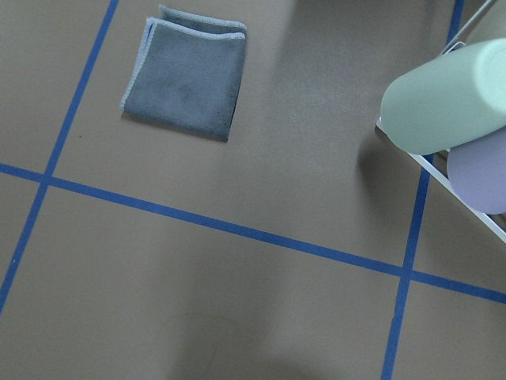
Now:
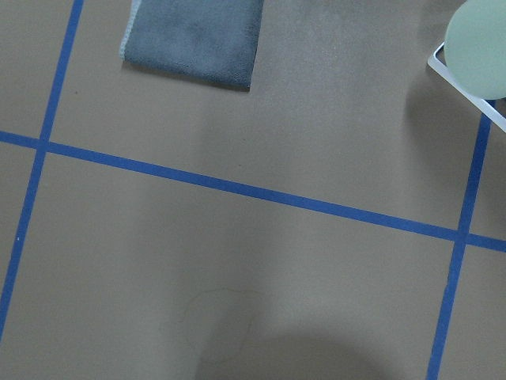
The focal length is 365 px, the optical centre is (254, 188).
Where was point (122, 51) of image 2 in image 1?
[122, 104]
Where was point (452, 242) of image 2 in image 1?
[398, 278]
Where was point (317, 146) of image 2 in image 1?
[283, 190]
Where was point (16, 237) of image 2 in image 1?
[13, 260]
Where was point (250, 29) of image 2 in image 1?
[230, 92]
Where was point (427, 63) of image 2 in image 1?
[376, 125]
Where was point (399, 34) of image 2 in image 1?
[353, 101]
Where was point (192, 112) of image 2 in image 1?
[178, 157]
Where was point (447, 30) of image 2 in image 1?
[383, 100]
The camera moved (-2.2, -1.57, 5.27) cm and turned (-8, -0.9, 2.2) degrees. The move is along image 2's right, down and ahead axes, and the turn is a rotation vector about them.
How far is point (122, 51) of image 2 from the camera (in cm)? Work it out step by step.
In image 1: (122, 104)
Lens distortion: small
With the camera's turn undone = (122, 104) rotated by (8, 0.9, -2.2) degrees = (119, 54)
Parallax in x = 119 − 122 = -3 px, too small to triangulate
Depth by eye ≈ 34.2 cm
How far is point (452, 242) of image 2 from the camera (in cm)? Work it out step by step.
In image 1: (398, 278)
Lens distortion: small
With the camera's turn undone = (398, 278) rotated by (8, 0.9, -2.2) degrees = (404, 220)
Parallax in x = 404 − 452 = -48 px
Pixels from centre = 404 − 254 = 150 px
Depth = (focal length × move right − pixels from centre × move ahead) ÷ parallax = (365 × (-2.2) − 150 × 5.27) ÷ (-48) = (-803 − 790.5) ÷ (-48) = -1593.5 ÷ (-48) = 33.2 cm
